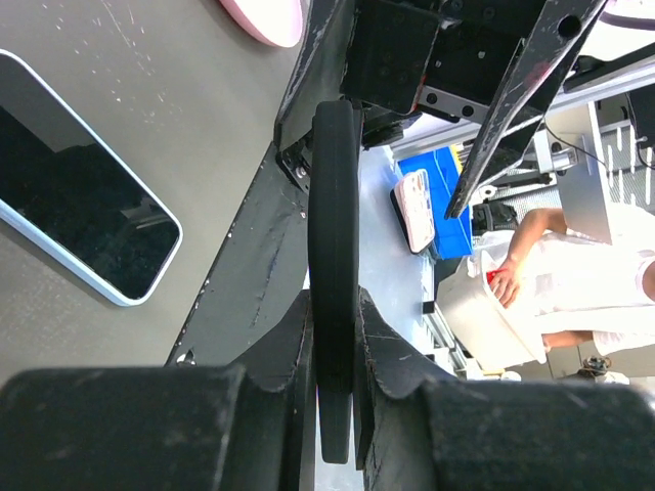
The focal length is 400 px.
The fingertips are 170 mm off the work surface.
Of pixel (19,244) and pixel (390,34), pixel (19,244) is lower.
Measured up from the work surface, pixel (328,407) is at 178 mm.
